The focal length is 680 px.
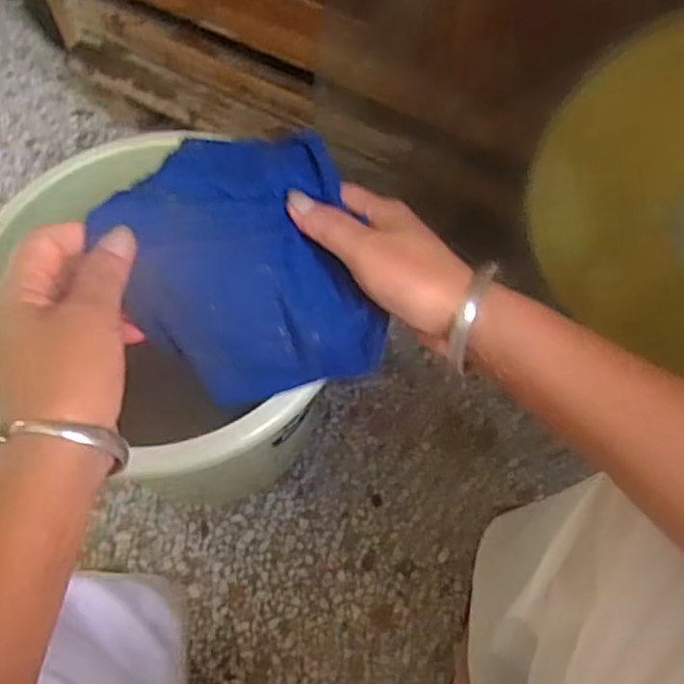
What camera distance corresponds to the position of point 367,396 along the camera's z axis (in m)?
0.875

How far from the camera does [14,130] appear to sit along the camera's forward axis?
3.521 ft

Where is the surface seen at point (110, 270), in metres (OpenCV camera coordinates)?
(-0.110, -0.034, 0.322)

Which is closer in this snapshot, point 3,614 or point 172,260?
point 3,614

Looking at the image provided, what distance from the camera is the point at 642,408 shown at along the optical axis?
30.6cm

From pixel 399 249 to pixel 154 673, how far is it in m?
0.279

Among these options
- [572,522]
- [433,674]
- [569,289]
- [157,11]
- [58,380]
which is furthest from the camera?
[569,289]

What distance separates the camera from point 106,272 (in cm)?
32.1

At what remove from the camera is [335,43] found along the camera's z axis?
29.13 inches

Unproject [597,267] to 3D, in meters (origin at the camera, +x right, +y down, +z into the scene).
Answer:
(0.452, -0.132, 1.195)

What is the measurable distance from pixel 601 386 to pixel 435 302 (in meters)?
0.089

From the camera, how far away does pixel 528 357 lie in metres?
0.329

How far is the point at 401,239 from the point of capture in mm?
353

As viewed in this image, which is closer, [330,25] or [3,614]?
[3,614]

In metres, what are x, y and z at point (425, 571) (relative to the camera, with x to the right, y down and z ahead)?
(0.095, 0.262, 0.772)

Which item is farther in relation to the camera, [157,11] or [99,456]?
[157,11]

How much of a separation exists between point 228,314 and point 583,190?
95.3cm

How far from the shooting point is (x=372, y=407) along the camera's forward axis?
86.8cm

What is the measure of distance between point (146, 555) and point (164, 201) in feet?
1.802

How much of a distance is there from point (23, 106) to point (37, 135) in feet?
0.230

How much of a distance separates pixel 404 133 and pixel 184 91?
33.4 centimetres

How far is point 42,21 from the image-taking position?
3.482 feet

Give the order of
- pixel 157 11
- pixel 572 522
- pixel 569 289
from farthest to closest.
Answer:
pixel 569 289 > pixel 157 11 > pixel 572 522
